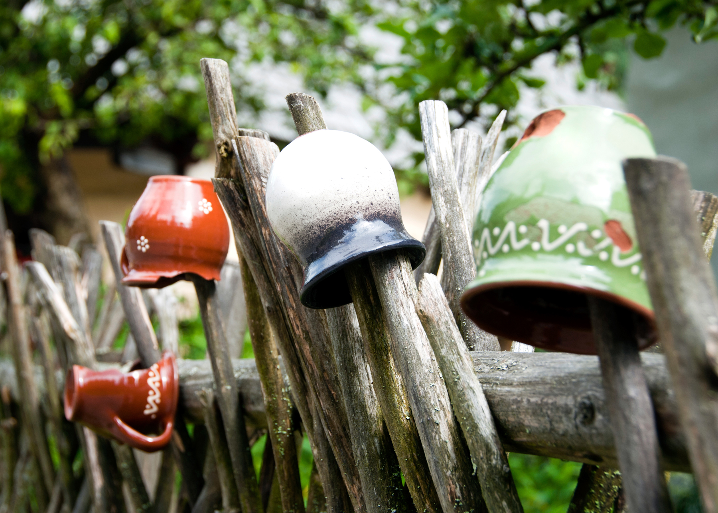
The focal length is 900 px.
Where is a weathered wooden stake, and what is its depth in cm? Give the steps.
Pixel: (451, 218)
Edges: (431, 100), (477, 350)
Size in pixels = sqrt((477 - 431)^2 + (350 - 100)^2) = 254 px
Real size ≈ 28.8 cm
Distance = focal length * real size / size in pixels = 900 * 28.8 / 254 = 102.0 cm
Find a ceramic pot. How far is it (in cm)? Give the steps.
Pixel: (560, 231)
Edges: (534, 343), (590, 106)
Size in pixels = sqrt((590 - 534)^2 + (343 - 106)^2) = 244 px
Real size ≈ 19.7 cm
Distance = focal length * real size / size in pixels = 900 * 19.7 / 244 = 72.7 cm
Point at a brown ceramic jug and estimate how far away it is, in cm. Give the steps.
Pixel: (126, 401)
Edges: (64, 397), (175, 406)
Size in pixels = sqrt((175 - 64)^2 + (406 - 397)^2) = 111 px
Real size ≈ 15.9 cm
Distance = focal length * real size / size in pixels = 900 * 15.9 / 111 = 128.9 cm
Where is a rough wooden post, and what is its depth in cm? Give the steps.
Pixel: (282, 307)
Edges: (210, 60), (350, 509)
Size in pixels = sqrt((350 - 210)^2 + (509 - 60)^2) = 470 px
Real size ≈ 52.7 cm
Distance = focal length * real size / size in pixels = 900 * 52.7 / 470 = 100.9 cm
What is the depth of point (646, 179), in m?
0.662
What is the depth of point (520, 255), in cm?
72.2
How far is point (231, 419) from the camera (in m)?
1.197
